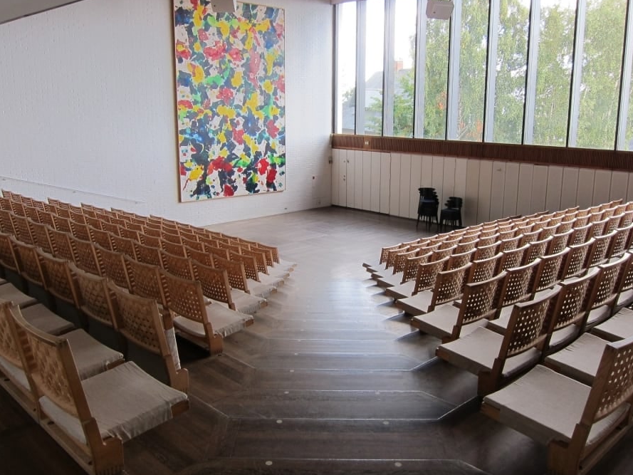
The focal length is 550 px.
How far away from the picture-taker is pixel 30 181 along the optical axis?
33.4 feet

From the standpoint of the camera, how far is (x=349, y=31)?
14587 millimetres

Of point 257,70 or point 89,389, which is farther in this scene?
point 257,70

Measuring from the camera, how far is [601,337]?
3603 millimetres

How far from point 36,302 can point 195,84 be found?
8839mm

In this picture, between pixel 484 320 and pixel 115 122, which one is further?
pixel 115 122

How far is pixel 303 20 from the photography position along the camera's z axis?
14013 millimetres

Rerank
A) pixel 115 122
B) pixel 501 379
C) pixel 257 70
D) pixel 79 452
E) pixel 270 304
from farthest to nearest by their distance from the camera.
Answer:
pixel 257 70 → pixel 115 122 → pixel 270 304 → pixel 501 379 → pixel 79 452

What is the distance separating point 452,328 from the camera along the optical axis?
4034mm

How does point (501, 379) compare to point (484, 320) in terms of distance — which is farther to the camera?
point (484, 320)

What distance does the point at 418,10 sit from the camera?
42.7 feet

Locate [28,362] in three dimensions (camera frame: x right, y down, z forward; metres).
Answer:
(-1.46, 0.63, 2.81)

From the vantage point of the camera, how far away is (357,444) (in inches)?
116

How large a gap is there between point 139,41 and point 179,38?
87 cm

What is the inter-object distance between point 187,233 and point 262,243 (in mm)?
3324

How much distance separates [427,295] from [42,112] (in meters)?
8.24

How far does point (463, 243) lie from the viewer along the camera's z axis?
6.19m

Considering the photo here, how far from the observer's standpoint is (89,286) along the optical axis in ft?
12.0

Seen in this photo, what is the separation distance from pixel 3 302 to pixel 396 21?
41.5ft

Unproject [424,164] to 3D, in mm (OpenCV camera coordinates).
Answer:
(2621, -1771, 13227)

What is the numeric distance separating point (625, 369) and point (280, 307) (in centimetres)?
403

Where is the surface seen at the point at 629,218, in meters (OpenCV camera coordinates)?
(3.91, -0.23, 6.72)

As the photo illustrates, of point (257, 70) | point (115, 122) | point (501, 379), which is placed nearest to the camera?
point (501, 379)
